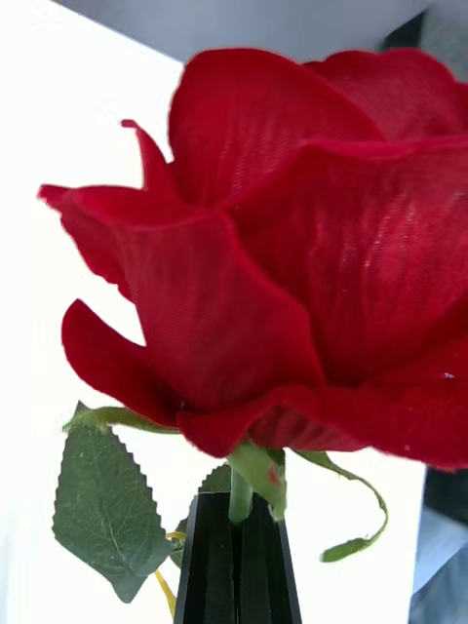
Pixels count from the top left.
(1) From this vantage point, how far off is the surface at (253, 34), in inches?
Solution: approx. 13.2 inches
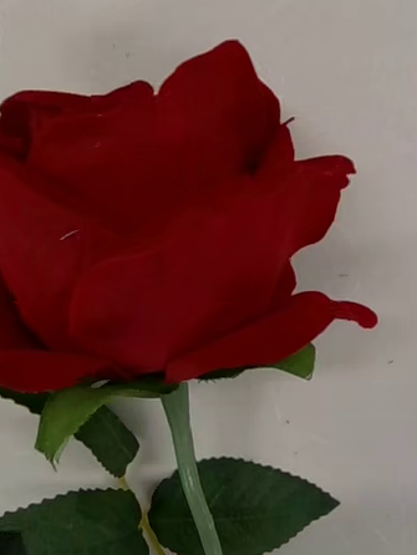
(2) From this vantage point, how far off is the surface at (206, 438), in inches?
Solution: approx. 6.1 inches
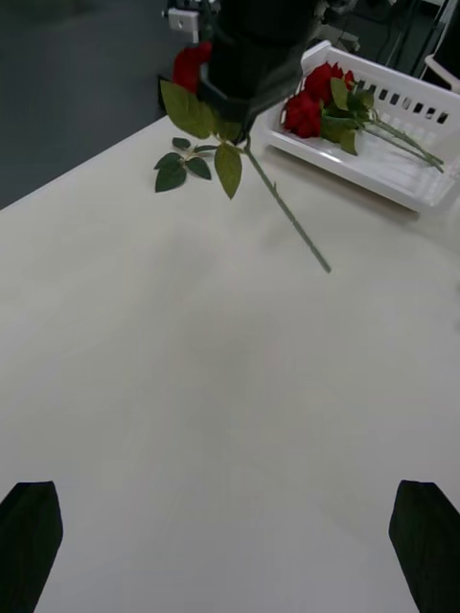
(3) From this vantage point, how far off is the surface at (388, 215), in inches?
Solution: approx. 24.8 inches
